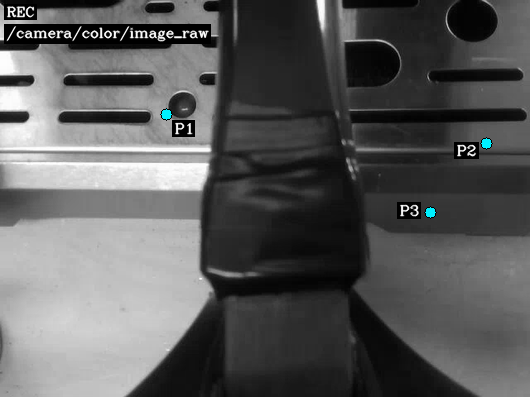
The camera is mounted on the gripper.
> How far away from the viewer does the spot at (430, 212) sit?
0.205 meters
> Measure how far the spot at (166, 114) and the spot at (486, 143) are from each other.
0.121 meters
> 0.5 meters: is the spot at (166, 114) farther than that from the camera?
nope
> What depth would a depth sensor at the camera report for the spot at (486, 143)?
0.185 meters
